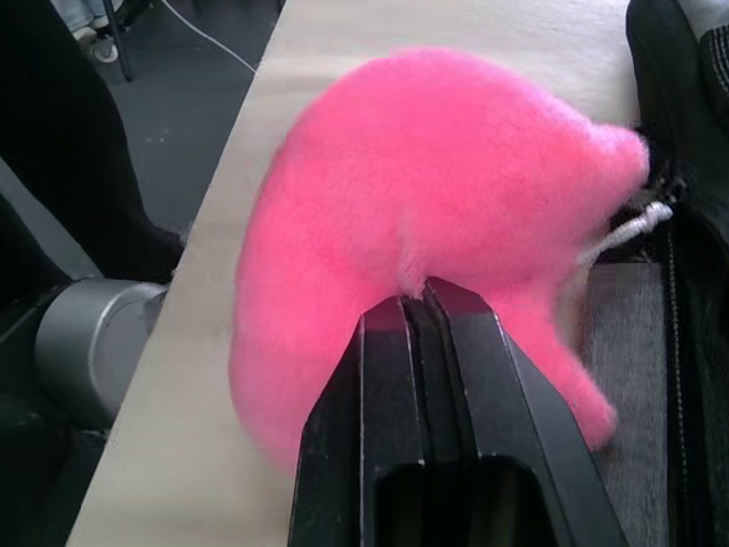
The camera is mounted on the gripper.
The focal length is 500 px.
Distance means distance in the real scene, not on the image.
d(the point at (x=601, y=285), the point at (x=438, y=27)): 157 millimetres.
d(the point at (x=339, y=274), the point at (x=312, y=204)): 15 millimetres.
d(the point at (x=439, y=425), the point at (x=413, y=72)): 73 millimetres.
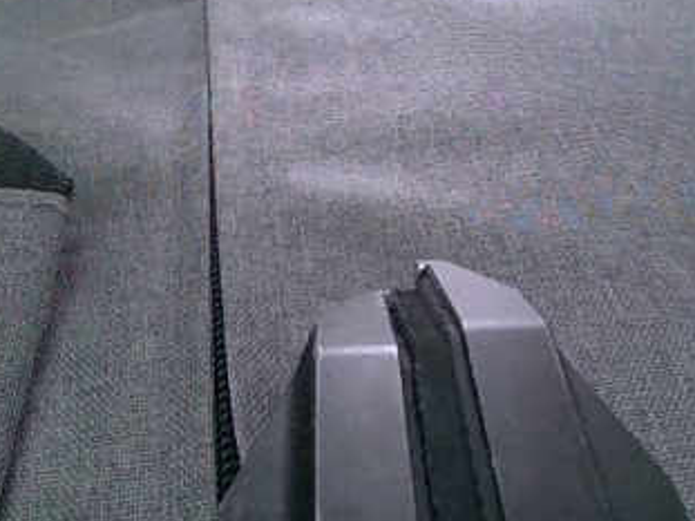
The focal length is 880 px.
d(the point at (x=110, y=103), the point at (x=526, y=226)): 87 millimetres.
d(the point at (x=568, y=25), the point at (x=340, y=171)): 68 millimetres.
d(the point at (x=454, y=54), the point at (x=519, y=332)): 104 millimetres.
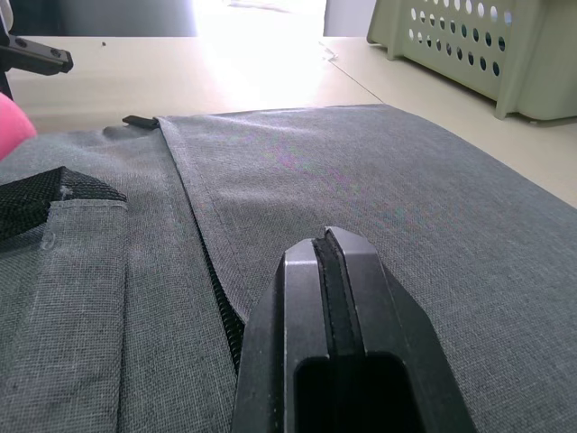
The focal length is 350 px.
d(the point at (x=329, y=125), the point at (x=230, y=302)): 159 millimetres.
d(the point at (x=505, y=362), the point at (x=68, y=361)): 110 millimetres.
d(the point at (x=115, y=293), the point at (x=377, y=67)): 431 millimetres.
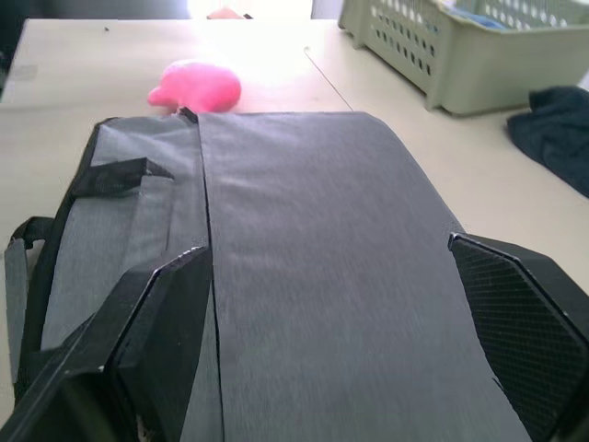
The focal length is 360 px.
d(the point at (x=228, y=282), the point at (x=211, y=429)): 76 millimetres.
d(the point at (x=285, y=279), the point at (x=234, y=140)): 155 millimetres.
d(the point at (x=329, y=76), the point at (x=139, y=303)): 510 millimetres.
